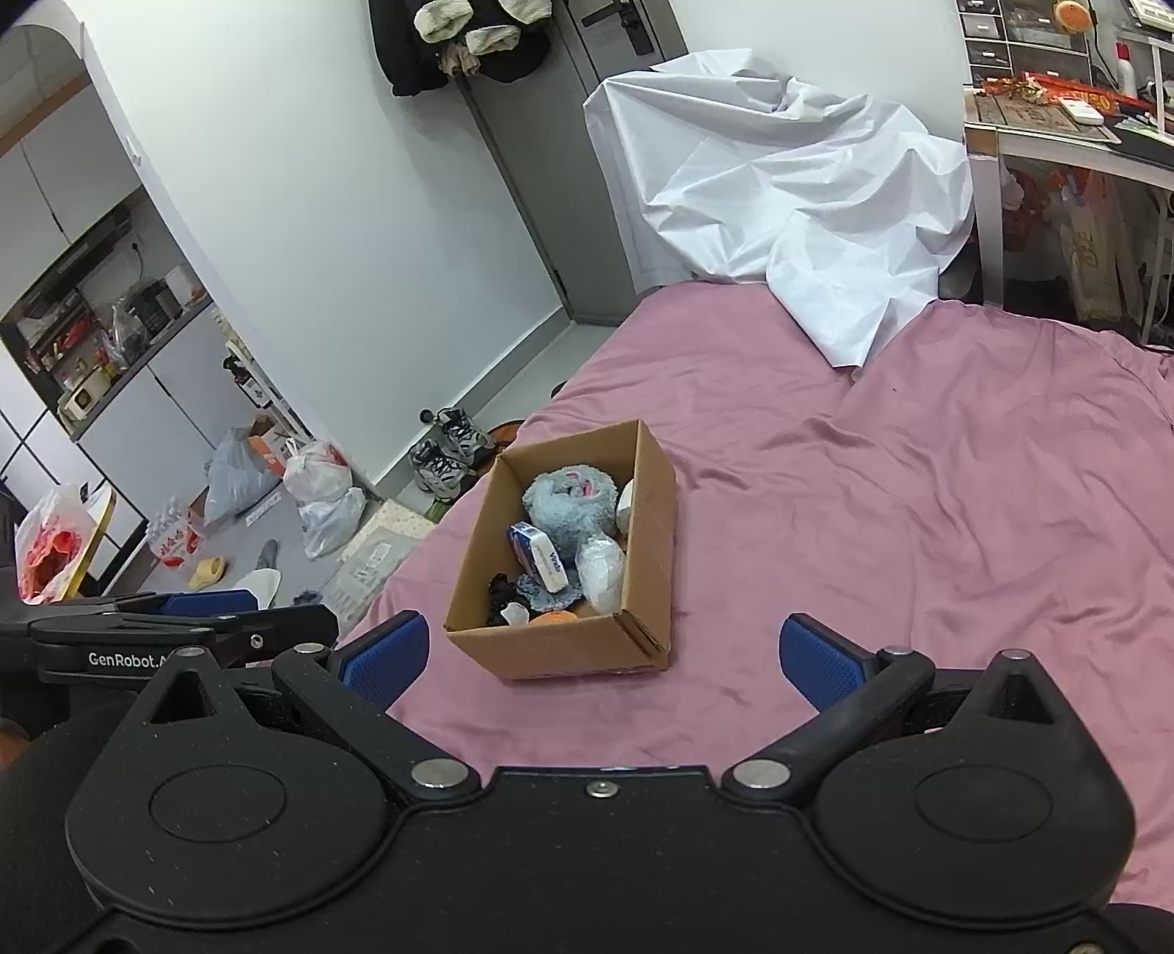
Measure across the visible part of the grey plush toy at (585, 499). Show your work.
True span ~ 7.8 cm
Edge pixels: (542, 530), (613, 480)
Span in pixels = sqrt((613 - 542)**2 + (530 - 480)**2) = 87 px
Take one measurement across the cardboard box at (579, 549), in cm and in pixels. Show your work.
True span ~ 17.6 cm
Edge pixels: (468, 546), (672, 553)
Span in pixels = sqrt((672 - 468)**2 + (553 - 546)**2) = 204 px
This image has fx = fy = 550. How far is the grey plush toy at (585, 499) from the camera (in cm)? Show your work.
Depth = focal length * true span / span in pixels = 550 * 7.8 / 87 = 49.3 cm
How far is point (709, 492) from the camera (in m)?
0.52
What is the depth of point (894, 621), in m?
0.34
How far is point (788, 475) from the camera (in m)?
0.49
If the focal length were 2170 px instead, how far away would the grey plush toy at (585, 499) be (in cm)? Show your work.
Depth = focal length * true span / span in pixels = 2170 * 7.8 / 87 = 194.6 cm
